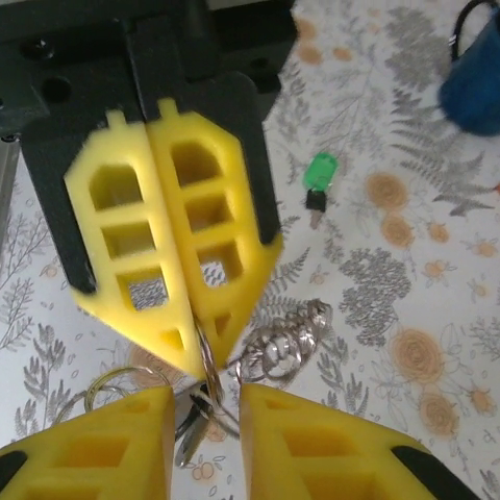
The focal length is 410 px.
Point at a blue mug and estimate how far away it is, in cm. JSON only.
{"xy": [492, 68], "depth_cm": 35.7}
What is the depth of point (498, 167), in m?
0.398
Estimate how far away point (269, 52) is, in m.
0.115
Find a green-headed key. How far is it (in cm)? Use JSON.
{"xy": [319, 172], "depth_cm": 35.7}
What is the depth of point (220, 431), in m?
0.265
